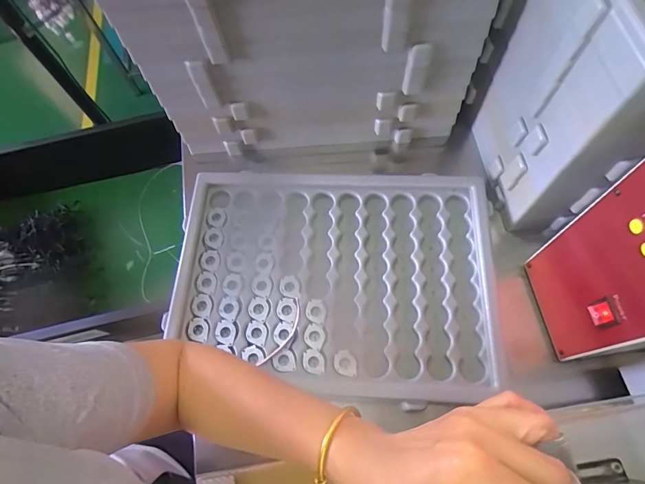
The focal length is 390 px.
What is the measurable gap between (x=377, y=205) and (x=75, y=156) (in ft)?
2.42

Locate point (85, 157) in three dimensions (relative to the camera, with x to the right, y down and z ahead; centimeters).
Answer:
(-53.8, -19.3, 88.3)

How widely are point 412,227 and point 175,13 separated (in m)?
0.37

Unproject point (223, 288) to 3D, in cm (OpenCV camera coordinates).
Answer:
(-12.6, 5.9, 49.4)

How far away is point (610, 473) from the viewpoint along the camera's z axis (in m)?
0.27

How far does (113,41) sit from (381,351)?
1.74 meters

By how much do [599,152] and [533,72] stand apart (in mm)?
108

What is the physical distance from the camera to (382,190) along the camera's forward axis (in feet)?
1.76

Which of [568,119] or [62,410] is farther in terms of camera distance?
[568,119]

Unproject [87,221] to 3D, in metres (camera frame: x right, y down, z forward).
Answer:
(-0.531, -0.046, 0.879)

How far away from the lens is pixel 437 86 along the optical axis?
1.616ft

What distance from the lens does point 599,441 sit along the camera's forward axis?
28.1 centimetres

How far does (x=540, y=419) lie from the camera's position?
0.22m

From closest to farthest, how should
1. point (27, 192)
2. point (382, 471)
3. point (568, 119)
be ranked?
point (382, 471), point (568, 119), point (27, 192)

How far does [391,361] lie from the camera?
0.45 metres

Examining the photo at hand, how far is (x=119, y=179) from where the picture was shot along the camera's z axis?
0.93 metres

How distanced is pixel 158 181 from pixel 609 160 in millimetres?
875

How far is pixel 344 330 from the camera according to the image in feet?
1.53

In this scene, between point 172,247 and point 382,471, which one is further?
point 172,247

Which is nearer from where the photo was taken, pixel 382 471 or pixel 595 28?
pixel 382 471

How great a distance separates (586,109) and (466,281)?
0.742 ft

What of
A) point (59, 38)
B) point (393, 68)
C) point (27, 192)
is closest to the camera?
point (393, 68)

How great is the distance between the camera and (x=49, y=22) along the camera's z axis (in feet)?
4.84
